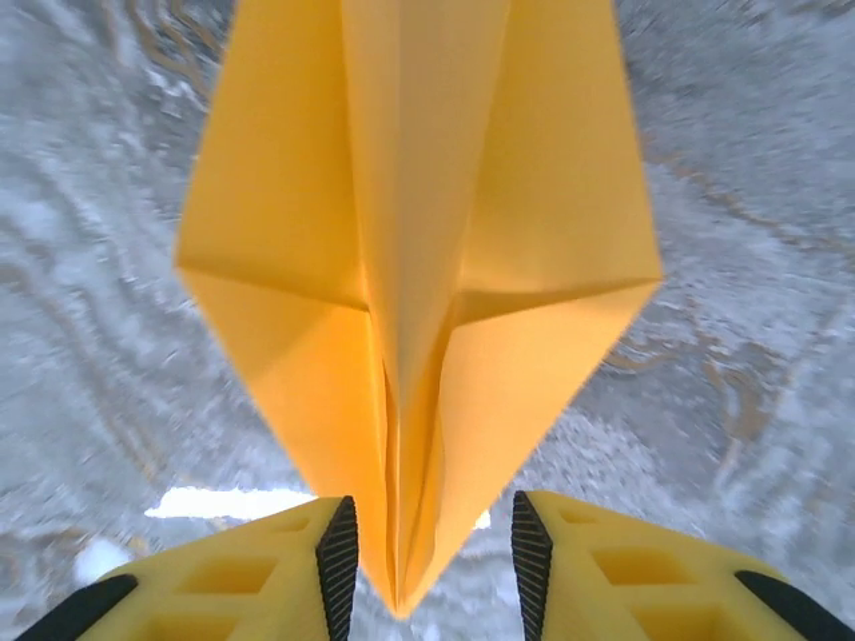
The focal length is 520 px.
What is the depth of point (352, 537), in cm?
9.3
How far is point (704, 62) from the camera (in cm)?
12.7
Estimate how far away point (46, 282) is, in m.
0.14
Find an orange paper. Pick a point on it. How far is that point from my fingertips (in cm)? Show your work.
Where the fingertips would meet: at (435, 518), depth ≈ 9.3 cm
Orange paper: at (417, 246), depth ≈ 10.9 cm
Forward = object depth − fingertip depth = 10.9 − 9.3 = 1.6 cm
Right of the fingertips ≈ -0.4 cm
Down from the fingertips ≈ -5.1 cm
Straight-line distance = √(forward² + right² + down²) = √(1.6² + (-0.4)² + (-5.1)²) = 5.4 cm
